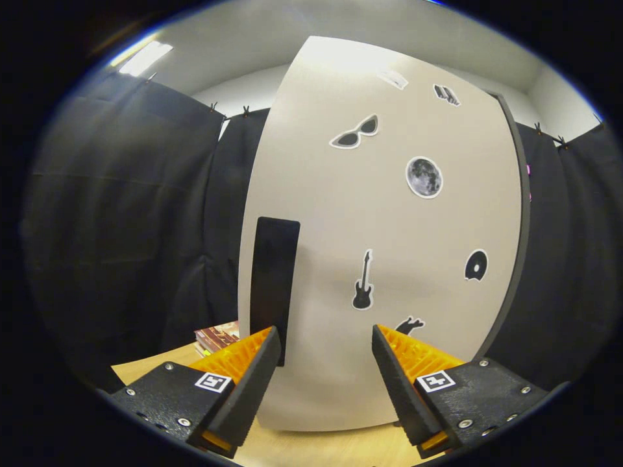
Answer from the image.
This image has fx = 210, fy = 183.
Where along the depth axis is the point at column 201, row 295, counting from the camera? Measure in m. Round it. 0.97 m.
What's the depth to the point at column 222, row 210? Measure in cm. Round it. 99 cm.
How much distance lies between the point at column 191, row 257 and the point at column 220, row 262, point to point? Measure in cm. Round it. 16 cm.
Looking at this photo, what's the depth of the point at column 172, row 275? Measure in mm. 870 mm.
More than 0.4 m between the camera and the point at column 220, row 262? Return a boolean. True
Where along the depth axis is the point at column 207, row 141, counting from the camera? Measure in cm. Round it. 99 cm.
